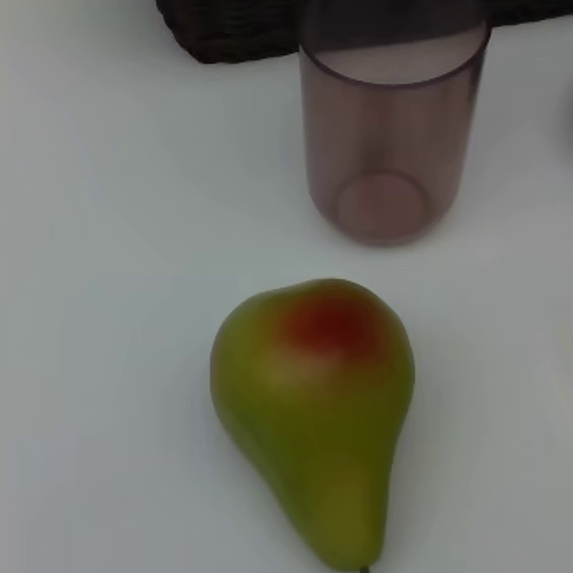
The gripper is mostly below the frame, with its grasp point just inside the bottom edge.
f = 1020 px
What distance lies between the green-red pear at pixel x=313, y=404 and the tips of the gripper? 8.3 in.
